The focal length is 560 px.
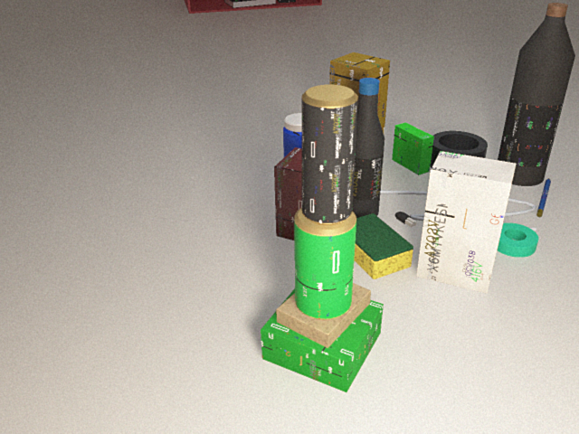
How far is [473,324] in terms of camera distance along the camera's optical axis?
73.3cm

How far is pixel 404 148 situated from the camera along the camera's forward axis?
109.5cm

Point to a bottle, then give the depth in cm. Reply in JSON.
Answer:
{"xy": [537, 98], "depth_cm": 95.4}

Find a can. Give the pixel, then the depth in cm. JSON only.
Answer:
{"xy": [324, 267], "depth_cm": 59.5}

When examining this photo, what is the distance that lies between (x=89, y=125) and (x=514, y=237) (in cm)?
95.7

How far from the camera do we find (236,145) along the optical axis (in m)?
1.212

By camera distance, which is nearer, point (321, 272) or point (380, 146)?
point (321, 272)

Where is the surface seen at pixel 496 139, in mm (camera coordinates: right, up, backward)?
(445, 167, -1217)

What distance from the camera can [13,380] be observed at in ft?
2.178

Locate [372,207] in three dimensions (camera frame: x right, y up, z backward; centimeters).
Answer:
(13.8, 1.6, -93.9)

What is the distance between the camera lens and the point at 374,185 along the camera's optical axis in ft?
3.012

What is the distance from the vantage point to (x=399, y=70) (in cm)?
163.3

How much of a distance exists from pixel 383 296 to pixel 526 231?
10.68 inches

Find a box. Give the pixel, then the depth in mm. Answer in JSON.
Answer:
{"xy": [464, 220], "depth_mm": 742}

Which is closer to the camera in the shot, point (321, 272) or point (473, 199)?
point (321, 272)

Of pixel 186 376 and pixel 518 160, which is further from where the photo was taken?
pixel 518 160

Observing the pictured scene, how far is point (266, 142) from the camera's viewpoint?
4.007 ft

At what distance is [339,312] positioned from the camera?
63.4 cm

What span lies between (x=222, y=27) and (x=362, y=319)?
1.673 meters

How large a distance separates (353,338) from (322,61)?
1237mm
